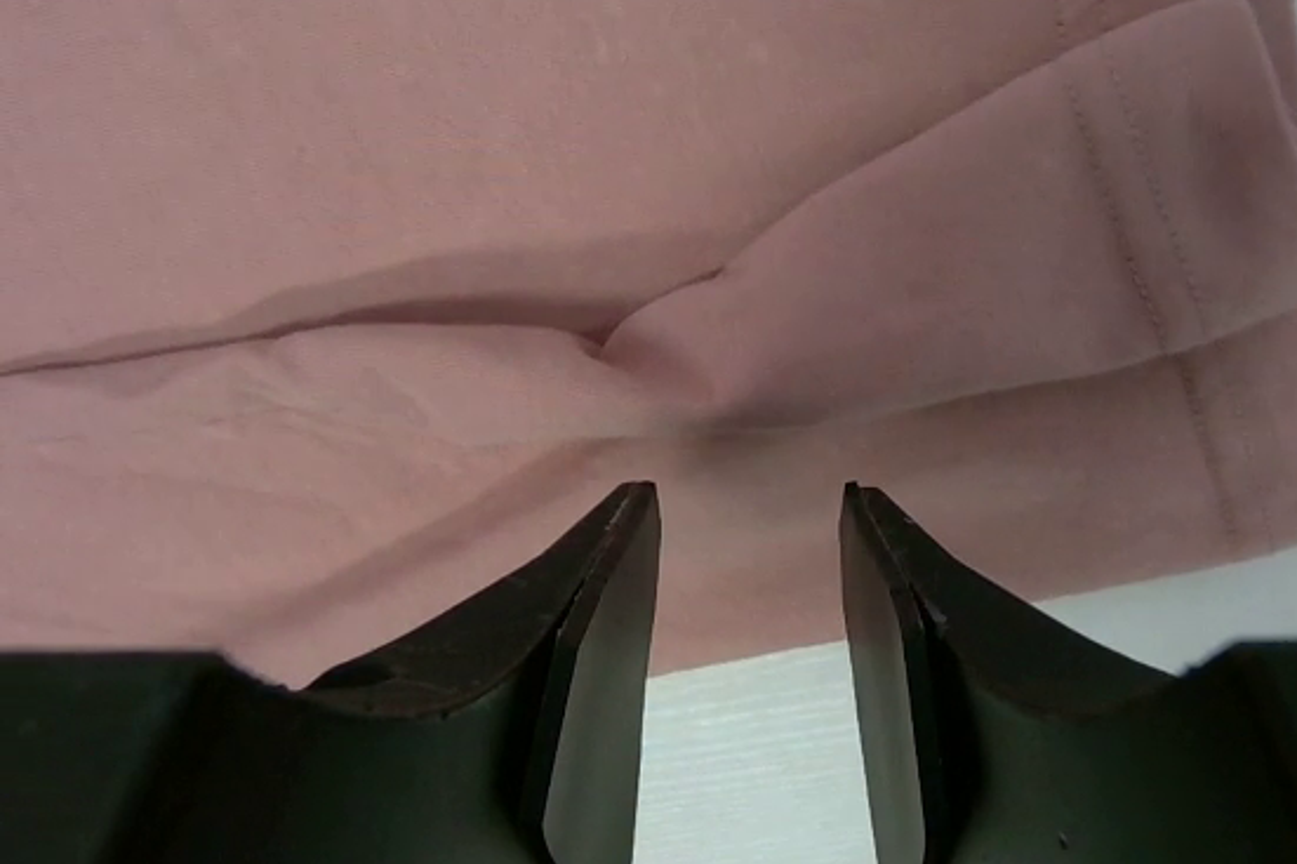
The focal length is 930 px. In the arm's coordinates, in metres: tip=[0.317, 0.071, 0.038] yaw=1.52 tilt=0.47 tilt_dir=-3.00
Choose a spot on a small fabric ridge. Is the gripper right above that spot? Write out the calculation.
Small fabric ridge: pixel (707, 321)
Where the gripper would land: (760, 433)
Error right in the picture ≈ -0.010 m
Error up in the picture ≈ 0.021 m
Picture right, in the arm's axes = (cos(yaw), sin(yaw)) = (cos(1.52), sin(1.52)) = (0.051, 0.999)
Picture up, in the arm's axes = (-sin(yaw), cos(yaw)) = (-0.999, 0.051)
Move = error right * picture right + error up * picture up = -0.010 * (0.051, 0.999) + 0.021 * (-0.999, 0.051) = (-0.021, -0.009) m
New position = tip + move = (0.317, 0.071) + (-0.021, -0.009) = (0.296, 0.062) m
Distance to move = sqrt((-0.021)^2 + (-0.009)^2) = 0.023 m
Lined up (within 0.02 m)? 0.023 >= 0.02, so no
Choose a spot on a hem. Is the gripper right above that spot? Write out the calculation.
Hem: pixel (1178, 286)
Where the gripper would land: (760, 433)
Error right in the picture ≈ 0.071 m
Error up in the picture ≈ 0.030 m
Picture right, in the arm's axes = (cos(yaw), sin(yaw)) = (cos(1.52), sin(1.52)) = (0.051, 0.999)
Picture up, in the arm's axes = (-sin(yaw), cos(yaw)) = (-0.999, 0.051)
Move = error right * picture right + error up * picture up = 0.071 * (0.051, 0.999) + 0.030 * (-0.999, 0.051) = (-0.026, 0.072) m
New position = tip + move = (0.317, 0.071) + (-0.026, 0.072) = (0.291, 0.143) m
Distance to move = sqrt((-0.026)^2 + 0.072^2) = 0.077 m
Lined up (within 0.02 m)? 0.077 >= 0.02, so no
